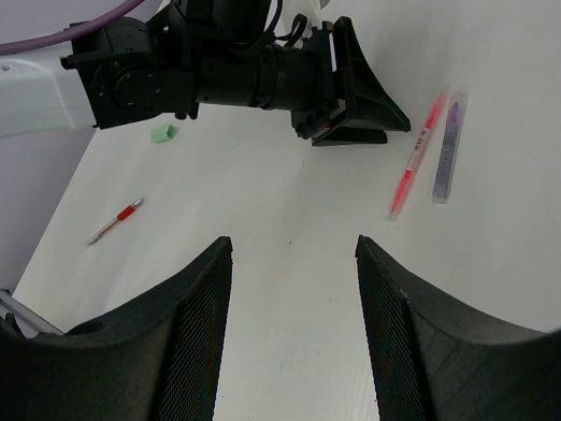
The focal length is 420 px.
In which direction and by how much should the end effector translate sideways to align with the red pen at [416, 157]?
121 millimetres right
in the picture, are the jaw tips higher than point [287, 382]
yes
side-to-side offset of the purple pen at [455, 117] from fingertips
159 millimetres right
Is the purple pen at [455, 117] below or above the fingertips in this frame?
above
